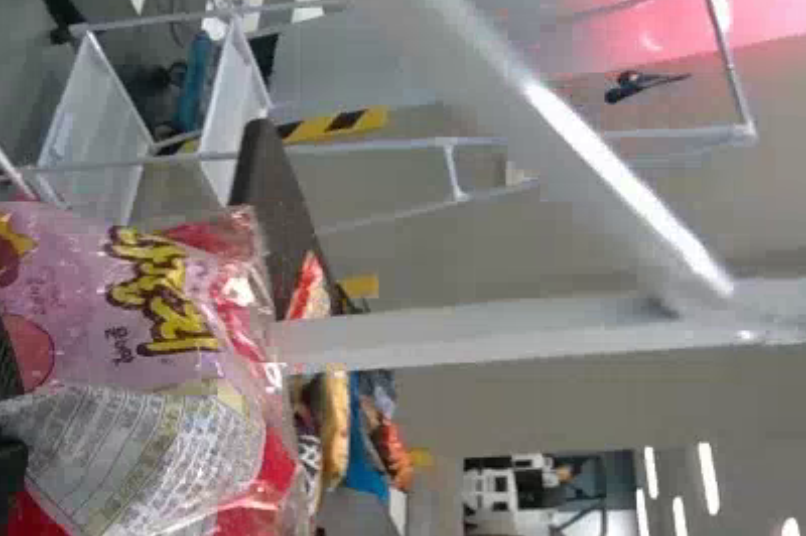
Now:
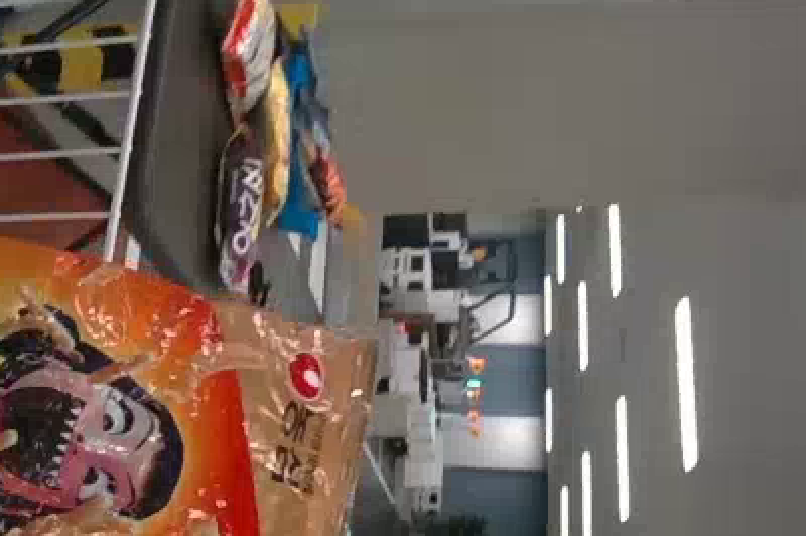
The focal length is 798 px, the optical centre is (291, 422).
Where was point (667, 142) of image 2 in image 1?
[744, 383]
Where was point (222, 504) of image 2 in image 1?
out of view
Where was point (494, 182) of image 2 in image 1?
[566, 425]
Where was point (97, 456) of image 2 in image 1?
out of view
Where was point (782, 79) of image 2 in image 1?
out of view
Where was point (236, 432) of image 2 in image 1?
out of view
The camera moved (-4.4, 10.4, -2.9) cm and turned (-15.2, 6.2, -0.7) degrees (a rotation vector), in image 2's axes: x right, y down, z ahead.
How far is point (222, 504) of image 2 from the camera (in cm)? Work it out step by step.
Same point in image 1: out of view, so can't triangulate
Estimated depth ≈ 21.8 cm
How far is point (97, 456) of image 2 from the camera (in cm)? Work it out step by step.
Same point in image 1: out of view, so can't triangulate
Estimated depth ≈ 20.6 cm
